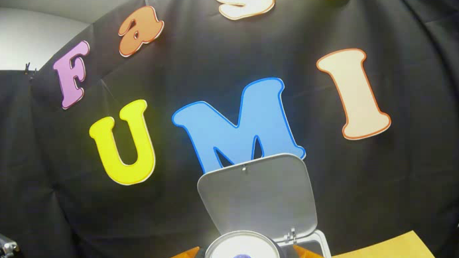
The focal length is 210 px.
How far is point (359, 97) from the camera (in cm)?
53.3
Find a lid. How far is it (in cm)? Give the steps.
Location: (258, 198)
Edge pixels: (209, 215), (312, 189)
Size in pixels = sqrt((312 - 209)^2 + (215 - 189)^2) = 106 px
True size ≈ 18.7 cm
Depth = focal length * true size / size in pixels = 210 * 18.7 / 106 = 37.0 cm
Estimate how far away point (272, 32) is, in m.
0.520
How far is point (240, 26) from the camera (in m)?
0.526
